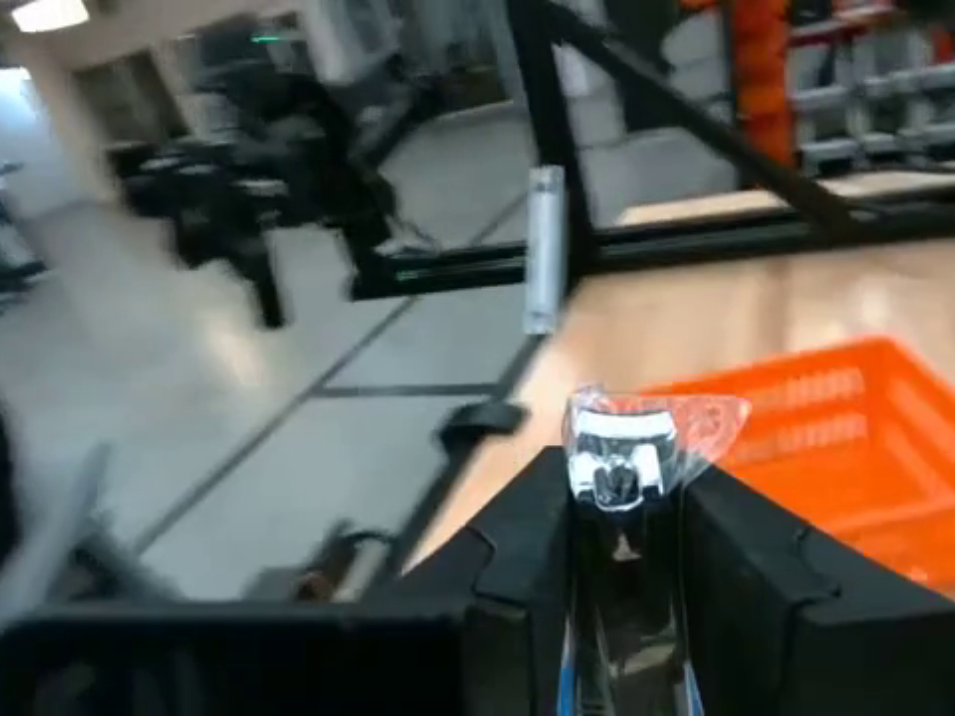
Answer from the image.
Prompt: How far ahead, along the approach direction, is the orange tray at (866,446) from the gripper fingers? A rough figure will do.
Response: 19 cm

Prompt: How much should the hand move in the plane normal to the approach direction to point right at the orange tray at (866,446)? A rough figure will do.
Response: 15 cm right; 9 cm down

